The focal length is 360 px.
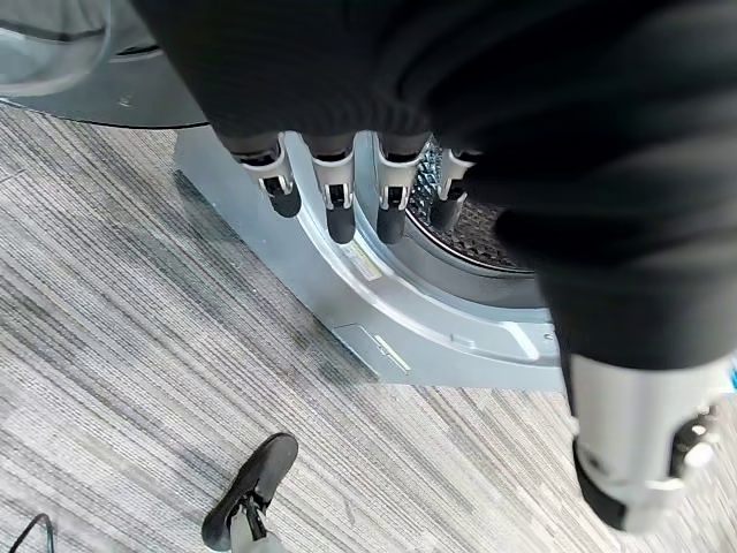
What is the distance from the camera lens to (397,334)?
1.704 feet

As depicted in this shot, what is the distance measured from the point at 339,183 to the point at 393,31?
104 mm

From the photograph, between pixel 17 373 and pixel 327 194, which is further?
pixel 17 373

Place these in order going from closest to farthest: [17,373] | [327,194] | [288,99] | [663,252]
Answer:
[663,252], [288,99], [327,194], [17,373]

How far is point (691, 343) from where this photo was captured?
6.0 cm

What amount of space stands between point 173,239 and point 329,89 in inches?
21.85

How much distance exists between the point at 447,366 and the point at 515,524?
651 mm

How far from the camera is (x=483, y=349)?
450 mm

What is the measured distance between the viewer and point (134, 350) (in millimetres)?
499

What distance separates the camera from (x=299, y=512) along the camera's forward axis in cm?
60.4

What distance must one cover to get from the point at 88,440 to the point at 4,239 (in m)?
0.271

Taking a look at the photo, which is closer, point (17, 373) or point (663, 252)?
point (663, 252)

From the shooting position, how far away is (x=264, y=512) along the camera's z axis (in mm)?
511

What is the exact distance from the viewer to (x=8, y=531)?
1.357ft

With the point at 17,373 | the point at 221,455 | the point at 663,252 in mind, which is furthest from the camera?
the point at 221,455

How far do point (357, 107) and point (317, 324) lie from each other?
597mm

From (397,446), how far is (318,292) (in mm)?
385

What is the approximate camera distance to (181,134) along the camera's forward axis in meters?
0.464

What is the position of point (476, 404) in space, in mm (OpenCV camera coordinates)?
(245, 263, 885)

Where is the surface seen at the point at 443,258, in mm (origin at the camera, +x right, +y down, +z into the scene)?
(81, -47, 430)

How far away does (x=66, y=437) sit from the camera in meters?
0.453

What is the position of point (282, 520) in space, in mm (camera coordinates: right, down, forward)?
(-152, 360, 586)

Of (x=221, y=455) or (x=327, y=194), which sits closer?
(x=327, y=194)
